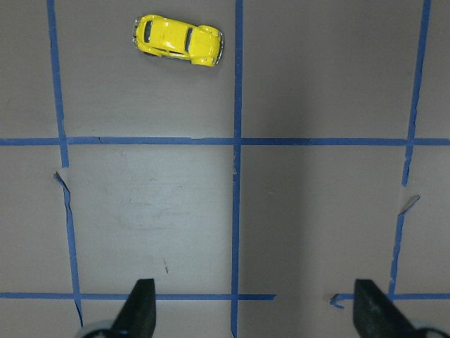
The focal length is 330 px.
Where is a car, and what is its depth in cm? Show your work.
Location: (163, 36)
Edges: (133, 30), (223, 49)
Apparent size = √((223 - 133)² + (49 - 30)²) = 92 px
Actual size ≈ 11.6 cm
Depth = focal length × actual size / apparent size = 330 × 11.6 / 92 = 41.6 cm
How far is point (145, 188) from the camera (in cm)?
46.5
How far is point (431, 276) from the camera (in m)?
0.497
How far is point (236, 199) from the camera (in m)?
0.470
